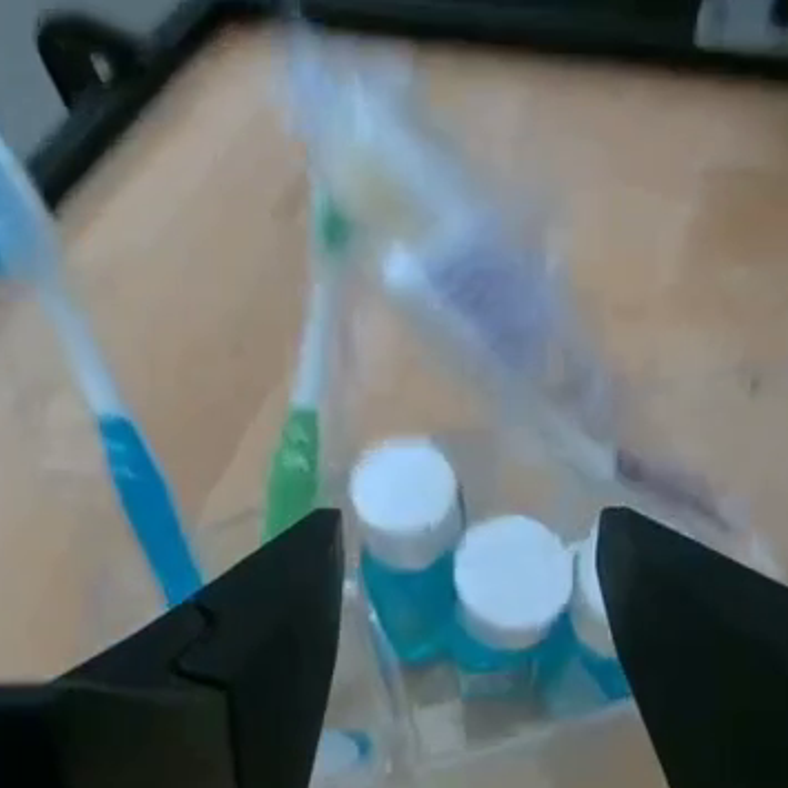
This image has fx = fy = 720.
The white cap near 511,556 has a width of 2 centimetres.
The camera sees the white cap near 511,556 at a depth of 14 centimetres.
